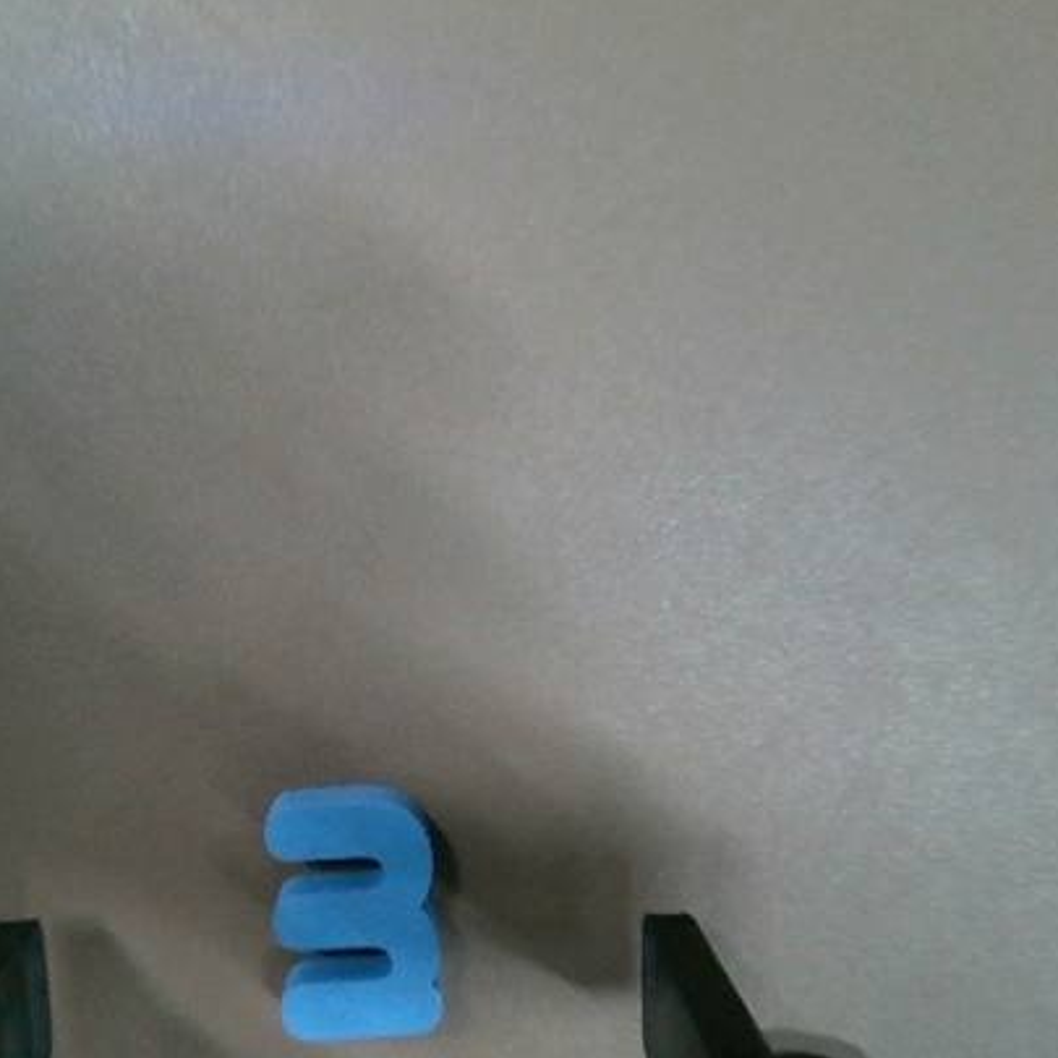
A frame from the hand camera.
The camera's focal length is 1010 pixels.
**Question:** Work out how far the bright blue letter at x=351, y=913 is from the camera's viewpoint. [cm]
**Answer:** The bright blue letter at x=351, y=913 lies at roughly 15 cm from the camera.

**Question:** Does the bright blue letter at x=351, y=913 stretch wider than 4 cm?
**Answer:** Nope.

